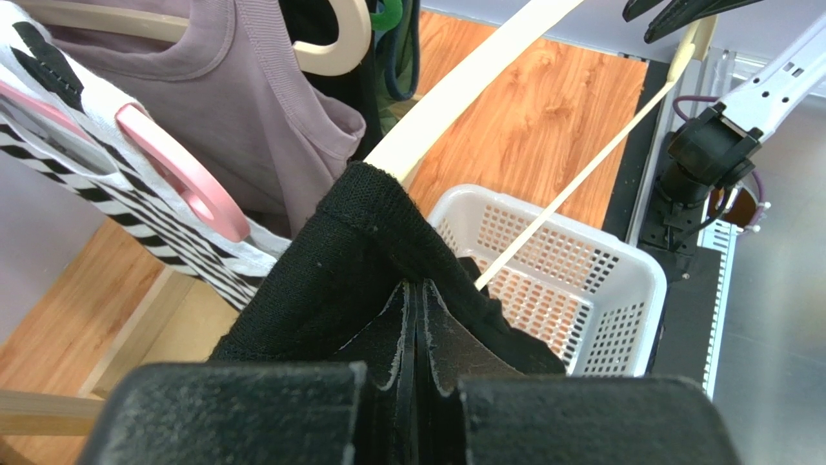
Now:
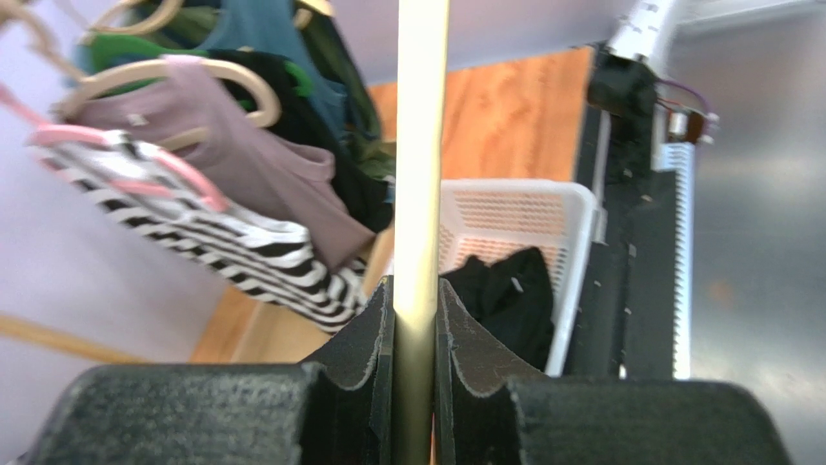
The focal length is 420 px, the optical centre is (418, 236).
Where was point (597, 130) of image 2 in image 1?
[641, 171]
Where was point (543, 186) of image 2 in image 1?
[606, 242]
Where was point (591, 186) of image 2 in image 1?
[626, 240]
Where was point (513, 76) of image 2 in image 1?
[553, 61]
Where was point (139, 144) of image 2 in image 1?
[76, 72]
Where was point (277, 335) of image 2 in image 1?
[189, 313]
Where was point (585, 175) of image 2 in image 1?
[620, 222]
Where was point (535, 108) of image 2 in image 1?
[575, 115]
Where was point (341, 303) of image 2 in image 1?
hidden
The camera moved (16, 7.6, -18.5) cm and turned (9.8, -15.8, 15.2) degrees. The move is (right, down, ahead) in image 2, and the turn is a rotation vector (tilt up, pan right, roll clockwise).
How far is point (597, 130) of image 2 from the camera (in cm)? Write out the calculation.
Same point in image 1: (641, 171)
Lens distortion: small
Corrected for the turn = (641, 171) rotated by (-9.8, 15.8, -15.2) degrees = (787, 154)
Disparity in x = 787 - 597 = 190 px
Pixels from centre = 787 - 418 = 369 px
Depth = (focal length × move right - pixels from centre × move ahead) / disparity = (420 × 16 - 369 × (-18.5)) / 190 = (6720 - (-6826.5)) / 190 = 13546.5 / 190 = 71.3 cm
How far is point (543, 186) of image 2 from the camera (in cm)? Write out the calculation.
Same point in image 1: (606, 242)
Lens distortion: small
Corrected for the turn = (606, 242) rotated by (-9.8, 15.8, -15.2) degrees = (774, 245)
Disparity in x = 774 - 543 = 231 px
Pixels from centre = 774 - 418 = 356 px
Depth = (focal length × move right - pixels from centre × move ahead) / disparity = (420 × 16 - 356 × (-18.5)) / 231 = (6720 - (-6586)) / 231 = 13306 / 231 = 57.6 cm
